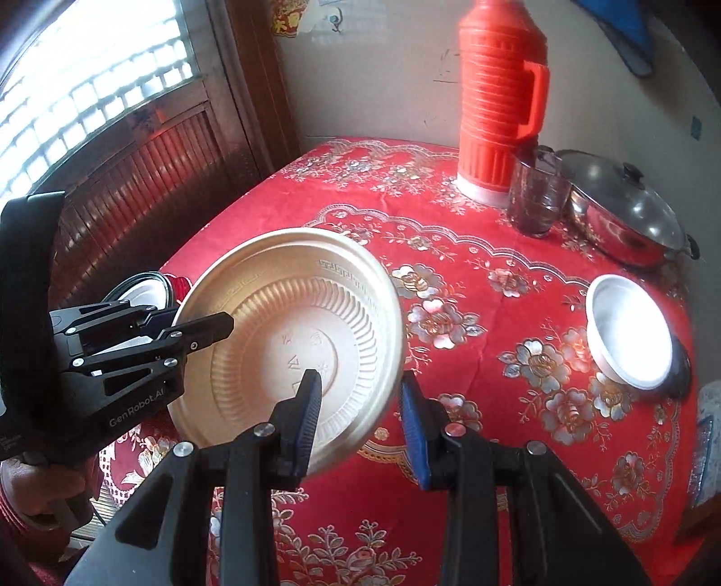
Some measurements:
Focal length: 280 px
The segment joining the surface at <547, 219> and the surface at <505, 350> has a length of 20.0 cm.
The surface at <574, 272> has a depth from the camera of 27.4 cm.
The surface at <275, 232> sits 16.9 cm from the camera.
